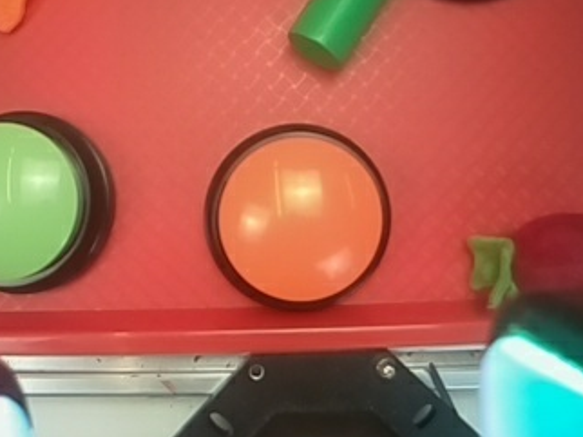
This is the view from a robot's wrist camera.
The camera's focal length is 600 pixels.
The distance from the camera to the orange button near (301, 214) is 26 centimetres.
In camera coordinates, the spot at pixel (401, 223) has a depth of 30 centimetres.
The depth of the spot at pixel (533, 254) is 28 centimetres.
